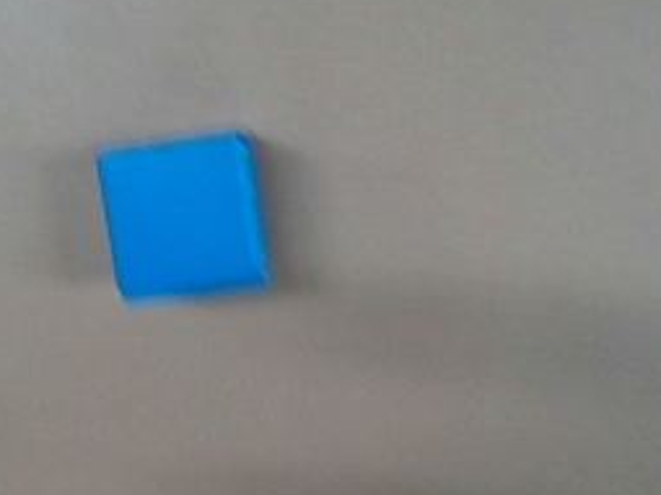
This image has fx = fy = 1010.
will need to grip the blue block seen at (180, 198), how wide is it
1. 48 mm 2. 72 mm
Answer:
1. 48 mm
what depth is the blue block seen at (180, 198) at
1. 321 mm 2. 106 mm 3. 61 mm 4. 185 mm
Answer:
1. 321 mm
